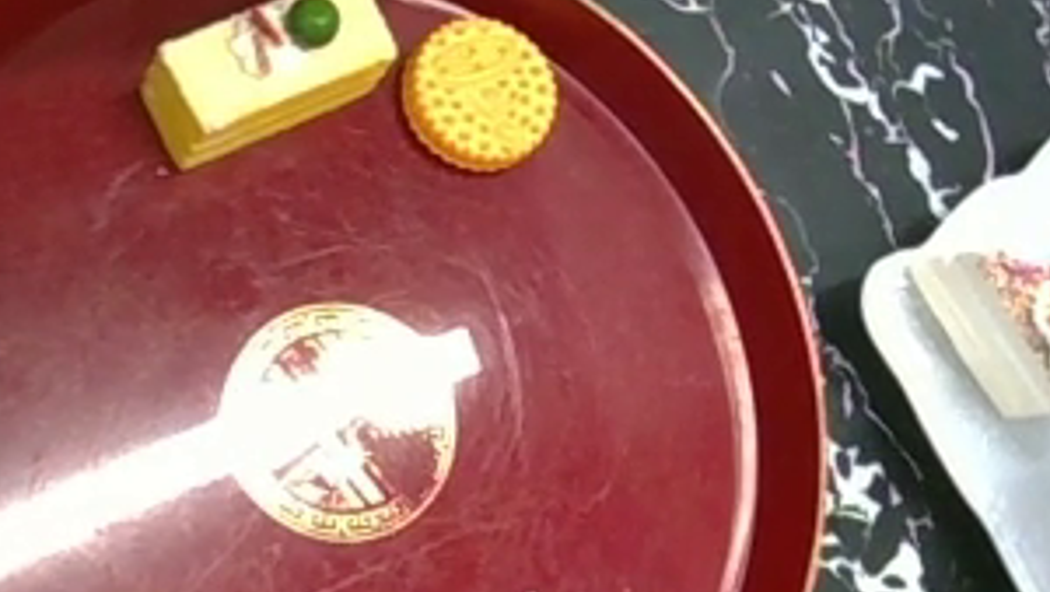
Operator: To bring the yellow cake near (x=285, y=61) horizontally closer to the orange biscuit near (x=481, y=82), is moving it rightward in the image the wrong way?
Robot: No
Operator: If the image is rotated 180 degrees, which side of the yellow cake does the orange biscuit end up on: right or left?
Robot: Left
